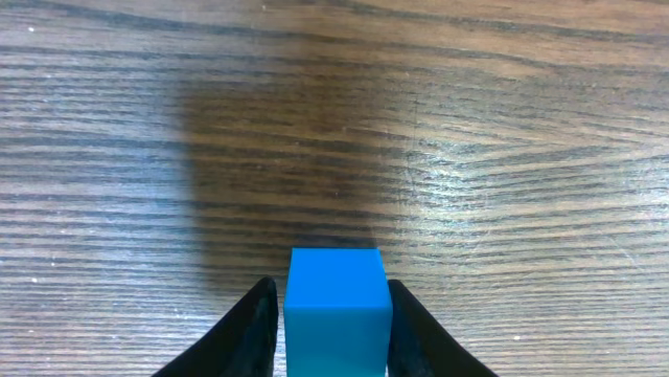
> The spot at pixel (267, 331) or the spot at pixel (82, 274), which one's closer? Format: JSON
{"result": "spot at pixel (267, 331)"}
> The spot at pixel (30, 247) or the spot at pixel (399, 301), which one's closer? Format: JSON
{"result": "spot at pixel (399, 301)"}
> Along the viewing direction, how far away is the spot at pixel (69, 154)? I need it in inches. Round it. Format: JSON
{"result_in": 4}
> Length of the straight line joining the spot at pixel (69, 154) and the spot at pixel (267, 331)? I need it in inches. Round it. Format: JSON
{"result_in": 3}
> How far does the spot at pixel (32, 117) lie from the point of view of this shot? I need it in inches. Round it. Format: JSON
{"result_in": 3}
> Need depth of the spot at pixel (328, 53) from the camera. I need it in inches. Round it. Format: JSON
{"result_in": 3}
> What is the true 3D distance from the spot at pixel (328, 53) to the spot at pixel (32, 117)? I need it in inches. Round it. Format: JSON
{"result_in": 3}
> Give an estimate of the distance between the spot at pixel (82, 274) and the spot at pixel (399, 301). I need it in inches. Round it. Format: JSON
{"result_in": 4}
